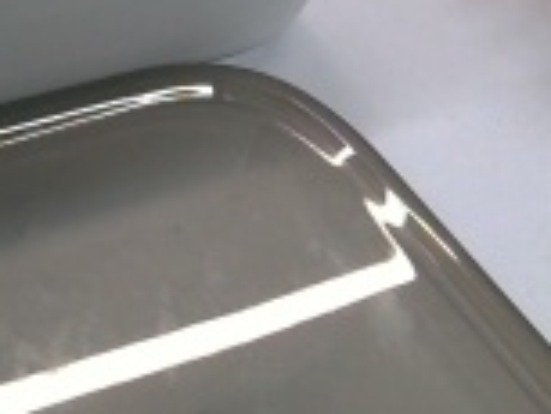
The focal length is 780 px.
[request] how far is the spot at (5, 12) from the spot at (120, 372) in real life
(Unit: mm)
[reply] 63
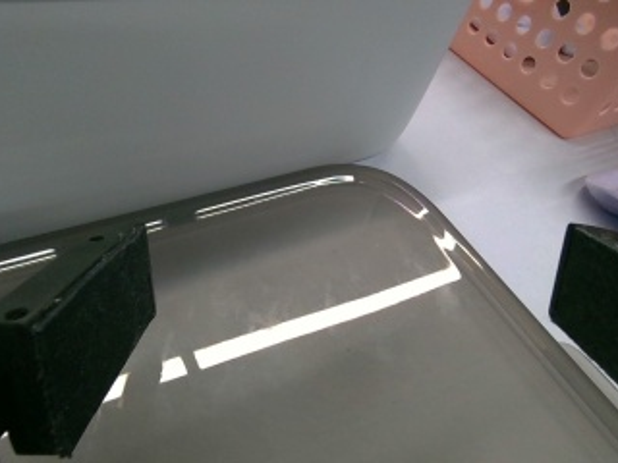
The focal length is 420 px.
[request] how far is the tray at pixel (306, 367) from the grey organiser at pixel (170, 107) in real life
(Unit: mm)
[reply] 82
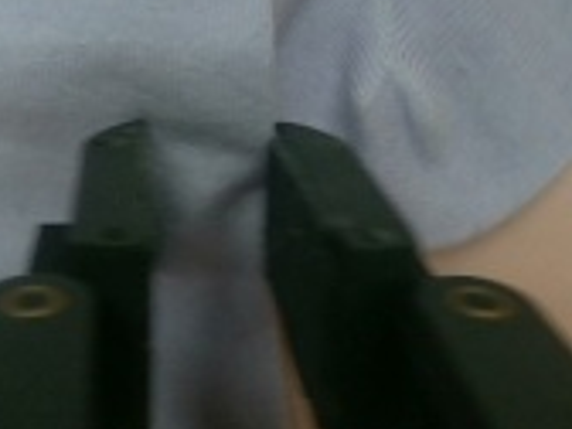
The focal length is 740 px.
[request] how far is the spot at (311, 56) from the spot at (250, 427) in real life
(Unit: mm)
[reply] 46
